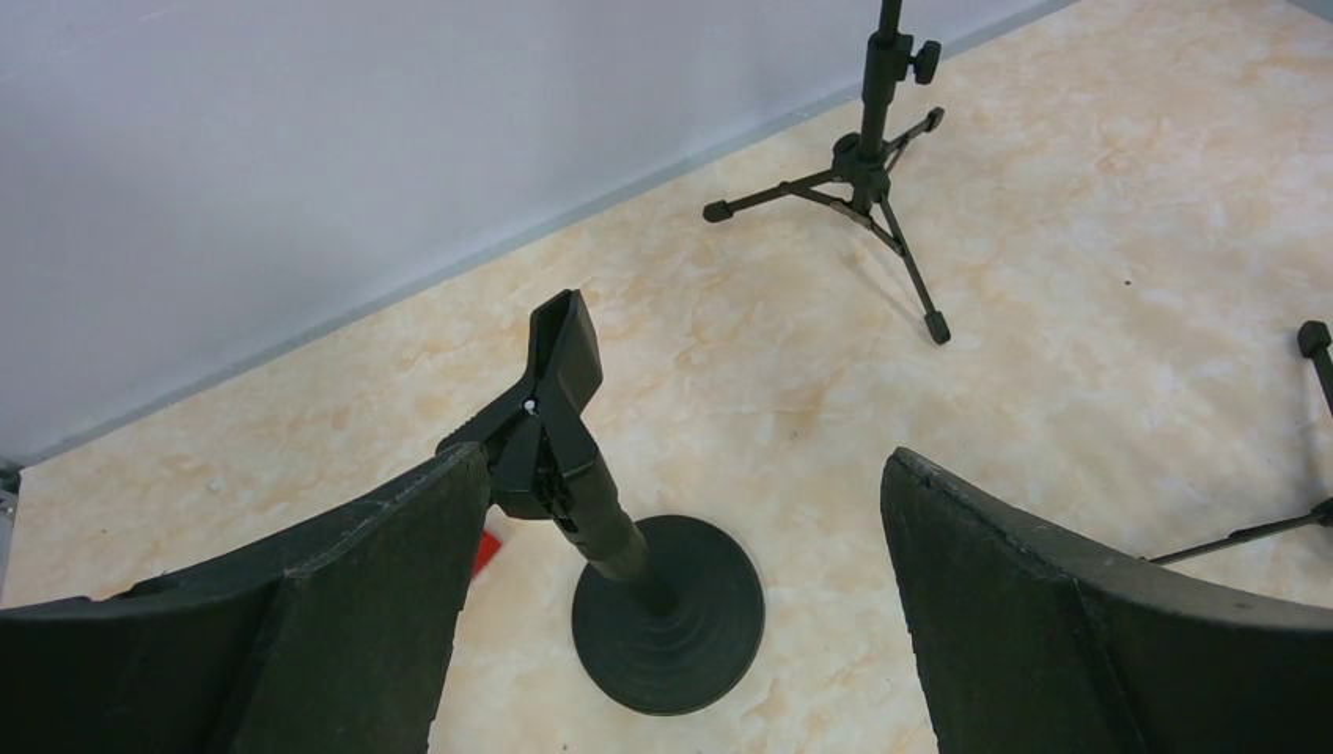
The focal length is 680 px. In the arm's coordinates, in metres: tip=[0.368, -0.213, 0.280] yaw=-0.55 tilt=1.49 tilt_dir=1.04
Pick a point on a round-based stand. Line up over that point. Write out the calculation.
Round-based stand: pixel (668, 660)
Going straight down, the gripper lands at: (766, 693)
Gap right in the image ~ -0.049 m
Gap up in the image ~ 0.015 m
Image right, in the arm's axes = (cos(yaw), sin(yaw)) = (cos(-0.55), sin(-0.55)) = (0.853, -0.523)
Image up, in the arm's axes = (-sin(yaw), cos(yaw)) = (0.523, 0.853)
Move = gap right * image right + gap up * image up = -0.049 * (0.853, -0.523) + 0.015 * (0.523, 0.853) = (-0.034, 0.038) m
Target = tip + move = (0.368, -0.213) + (-0.034, 0.038) = (0.334, -0.175) m
Length of the move = sqrt((-0.034)**2 + 0.038**2) = 0.051 m
Lined up before moving (within 0.02 m)? 0.051 >= 0.02, so no
